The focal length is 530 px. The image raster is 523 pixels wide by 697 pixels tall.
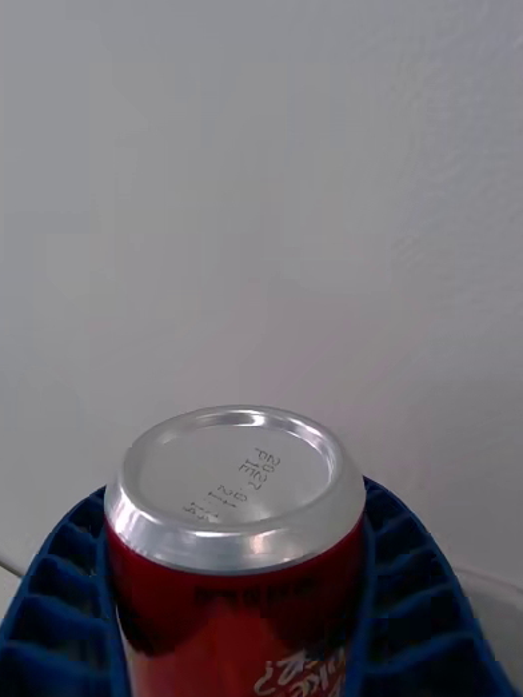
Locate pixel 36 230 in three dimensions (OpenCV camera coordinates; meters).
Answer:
(-0.112, -0.059, 0.252)

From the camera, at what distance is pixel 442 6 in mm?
132

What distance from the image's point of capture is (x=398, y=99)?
14.7 cm

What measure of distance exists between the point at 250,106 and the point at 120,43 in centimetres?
5.7

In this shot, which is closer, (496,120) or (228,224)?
(496,120)

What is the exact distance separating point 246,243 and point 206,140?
0.04 metres

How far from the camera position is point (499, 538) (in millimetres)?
204

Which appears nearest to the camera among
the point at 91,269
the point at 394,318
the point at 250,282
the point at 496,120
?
the point at 496,120

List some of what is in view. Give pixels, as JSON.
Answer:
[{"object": "red can", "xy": [236, 573]}]

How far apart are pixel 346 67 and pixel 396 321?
0.08 meters

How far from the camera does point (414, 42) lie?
13.8 centimetres

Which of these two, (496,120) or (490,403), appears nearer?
(496,120)

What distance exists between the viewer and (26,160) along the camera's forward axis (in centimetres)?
23.3

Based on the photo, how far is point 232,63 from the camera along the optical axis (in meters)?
0.16

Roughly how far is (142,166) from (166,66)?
40mm

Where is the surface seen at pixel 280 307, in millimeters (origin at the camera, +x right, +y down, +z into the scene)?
(7, -16, 202)

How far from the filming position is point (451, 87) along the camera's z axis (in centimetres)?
13.9

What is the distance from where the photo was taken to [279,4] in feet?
0.49
